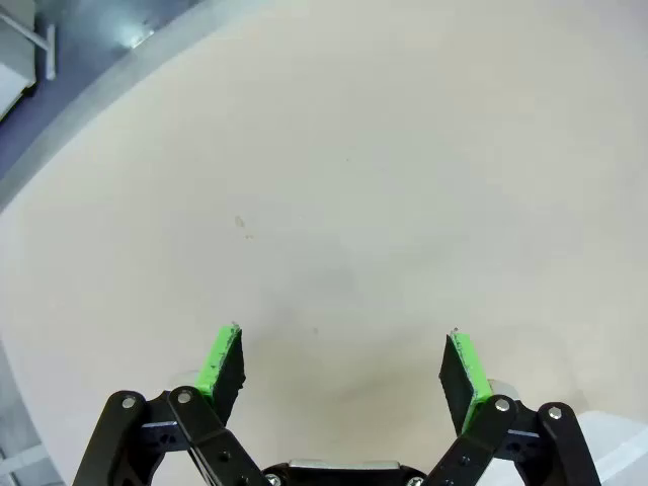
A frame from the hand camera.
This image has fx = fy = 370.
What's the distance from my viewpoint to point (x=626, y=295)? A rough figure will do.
23 centimetres.
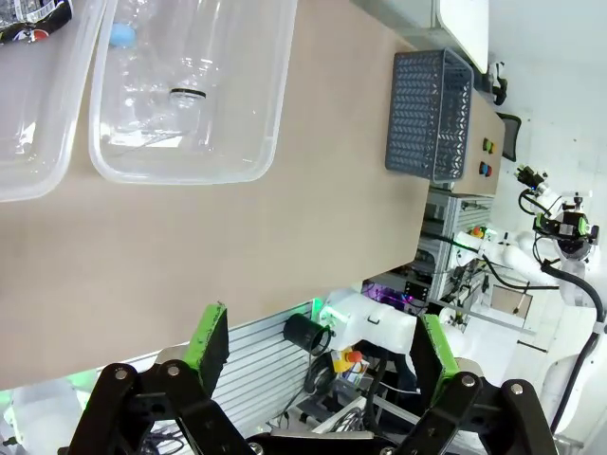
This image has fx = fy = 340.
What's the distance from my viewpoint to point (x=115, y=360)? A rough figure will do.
40 centimetres.
